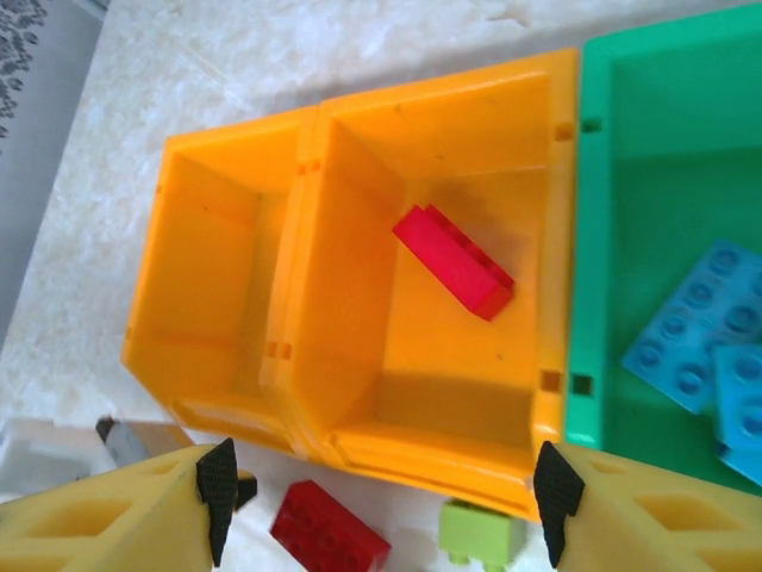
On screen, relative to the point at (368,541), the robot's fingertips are higher.
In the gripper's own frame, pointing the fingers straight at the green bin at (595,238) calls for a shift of 2.8 inches right and 0.8 inches up.
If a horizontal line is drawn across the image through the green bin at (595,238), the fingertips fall below it.
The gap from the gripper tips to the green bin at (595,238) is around 4.2 inches.
